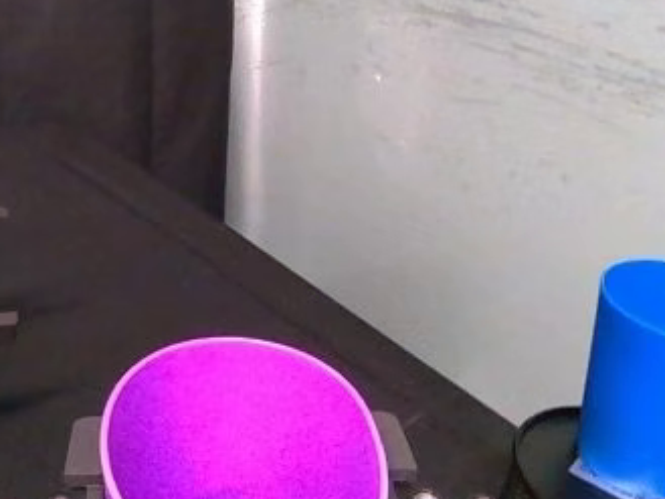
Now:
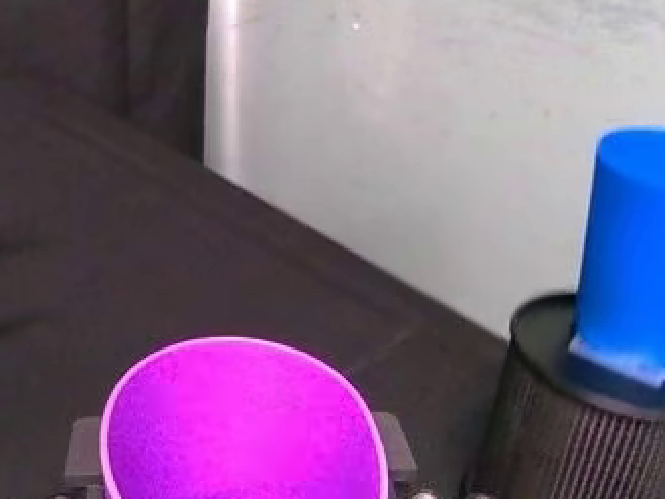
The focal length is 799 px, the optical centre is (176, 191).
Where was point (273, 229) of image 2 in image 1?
[290, 296]
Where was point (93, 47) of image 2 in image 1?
[118, 91]
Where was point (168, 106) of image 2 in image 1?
[191, 147]
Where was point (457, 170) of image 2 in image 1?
[476, 226]
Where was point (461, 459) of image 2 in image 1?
out of view
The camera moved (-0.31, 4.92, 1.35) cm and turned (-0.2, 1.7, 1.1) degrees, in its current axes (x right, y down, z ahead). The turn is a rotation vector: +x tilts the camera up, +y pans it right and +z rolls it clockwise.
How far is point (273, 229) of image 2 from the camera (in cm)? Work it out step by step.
Match in image 1: (290, 296)
Lens distortion: small
Corrected for the turn = (290, 296) rotated by (0.2, -1.7, -1.1) degrees = (268, 291)
Shift in y = 291 - 229 = 62 px
Pixels from centre = 291 - 191 = 100 px
Depth = (focal length * move down - pixels from centre * move ahead) / shift = (799 * 4.92 - 100 * 1.35) / 62 = (3931.08 - 135) / 62 = 3796.08 / 62 = 61.2 cm
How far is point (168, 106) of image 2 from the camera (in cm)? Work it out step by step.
Match in image 1: (191, 147)
Lens distortion: small
Corrected for the turn = (191, 147) rotated by (0.2, -1.7, -1.1) degrees = (166, 144)
Shift in y = 144 - 106 = 38 px
Pixels from centre = 144 - 191 = -47 px
Depth = (focal length * move down - pixels from centre * move ahead) / shift = (799 * 4.92 - (-47) * 1.35) / 38 = (3931.08 - (-63.45)) / 38 = 3994.53 / 38 = 105.1 cm
